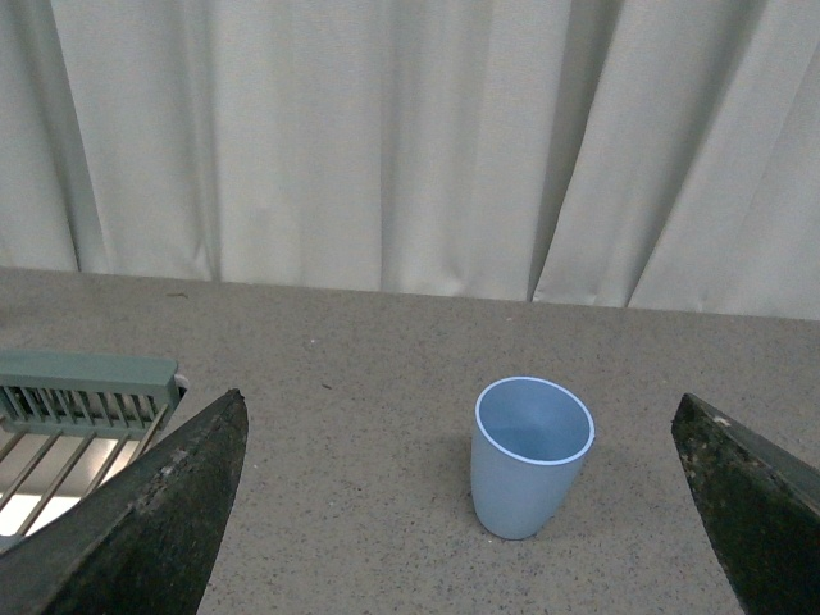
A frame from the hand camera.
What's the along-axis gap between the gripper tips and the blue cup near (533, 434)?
215 mm ahead.
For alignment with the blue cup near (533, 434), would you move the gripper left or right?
For the blue cup near (533, 434), it's right.
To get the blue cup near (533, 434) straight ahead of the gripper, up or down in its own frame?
Go down.
